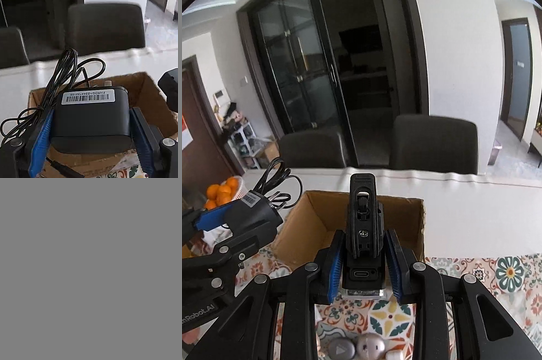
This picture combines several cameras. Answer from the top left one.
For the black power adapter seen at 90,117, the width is 0.049 m.
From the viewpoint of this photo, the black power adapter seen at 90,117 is 0.101 m away.
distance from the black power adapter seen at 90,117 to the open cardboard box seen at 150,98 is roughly 0.254 m
